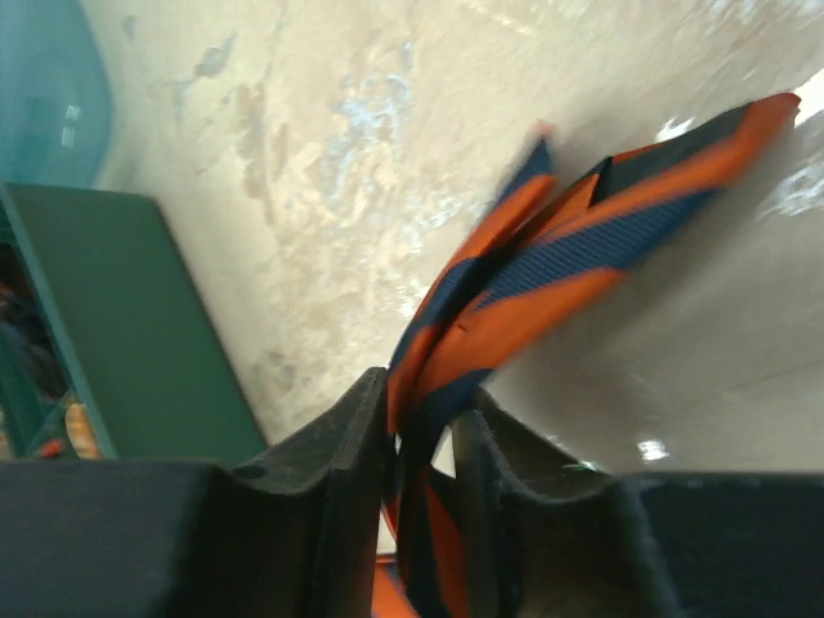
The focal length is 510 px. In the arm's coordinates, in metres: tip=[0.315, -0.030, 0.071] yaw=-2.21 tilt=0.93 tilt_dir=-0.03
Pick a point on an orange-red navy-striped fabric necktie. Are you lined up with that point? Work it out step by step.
Orange-red navy-striped fabric necktie: pixel (542, 256)
Going straight down, the gripper lands at: (510, 344)
Offset right in the image ≈ 0.040 m
Offset up in the image ≈ 0.037 m
Image right, in the arm's axes = (cos(yaw), sin(yaw)) = (cos(-2.21), sin(-2.21)) = (-0.597, -0.803)
Image up, in the arm's axes = (-sin(yaw), cos(yaw)) = (0.803, -0.597)
Move = offset right × image right + offset up × image up = 0.040 × (-0.597, -0.803) + 0.037 × (0.803, -0.597) = (0.006, -0.054) m
Target = tip + move = (0.315, -0.030) + (0.006, -0.054) = (0.321, -0.084) m
Length of the move = √(0.006² + (-0.054)²) = 0.054 m
Lined up (within 0.02 m)? 0.054 ≥ 0.02, so no
